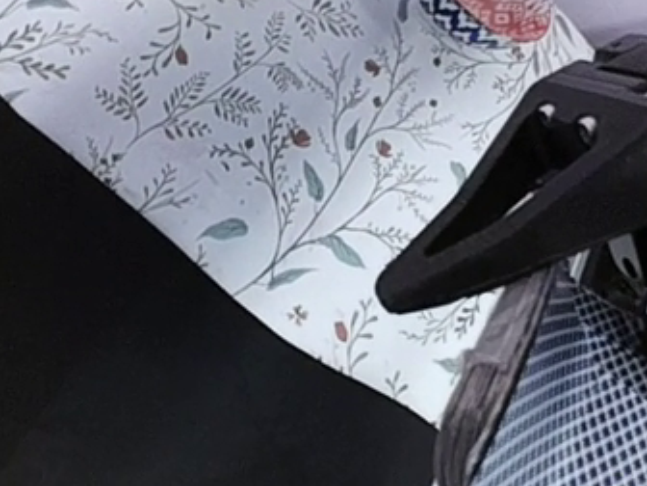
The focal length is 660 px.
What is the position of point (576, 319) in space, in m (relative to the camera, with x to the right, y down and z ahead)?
(0.059, 0.018, 0.145)

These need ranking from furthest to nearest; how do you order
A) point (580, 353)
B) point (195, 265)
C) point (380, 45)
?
point (380, 45), point (195, 265), point (580, 353)

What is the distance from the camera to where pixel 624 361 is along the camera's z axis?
0.152 metres

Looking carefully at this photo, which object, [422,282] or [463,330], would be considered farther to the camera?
[463,330]

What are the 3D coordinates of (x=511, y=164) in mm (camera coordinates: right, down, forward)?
(49, -21, 166)

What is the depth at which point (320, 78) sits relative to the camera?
38.2 cm

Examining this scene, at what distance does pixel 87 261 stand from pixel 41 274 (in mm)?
22

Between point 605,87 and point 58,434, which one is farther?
point 58,434

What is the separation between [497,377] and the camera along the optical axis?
0.372ft

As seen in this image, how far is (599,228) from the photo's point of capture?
12.9 centimetres

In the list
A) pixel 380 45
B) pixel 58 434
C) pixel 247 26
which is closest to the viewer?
pixel 58 434

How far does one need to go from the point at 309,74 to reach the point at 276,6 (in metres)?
0.049

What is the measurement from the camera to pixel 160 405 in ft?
0.905

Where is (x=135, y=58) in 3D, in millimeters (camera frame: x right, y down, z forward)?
(-99, -95, 324)

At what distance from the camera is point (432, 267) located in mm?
147

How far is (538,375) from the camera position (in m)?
0.125

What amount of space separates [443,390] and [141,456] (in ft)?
0.568

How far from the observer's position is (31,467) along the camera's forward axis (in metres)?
0.240

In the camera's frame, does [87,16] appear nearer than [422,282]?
No

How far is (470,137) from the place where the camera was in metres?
0.433

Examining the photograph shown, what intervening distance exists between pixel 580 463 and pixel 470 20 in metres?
0.326

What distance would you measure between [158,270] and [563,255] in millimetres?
204

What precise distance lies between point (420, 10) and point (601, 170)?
35.7cm
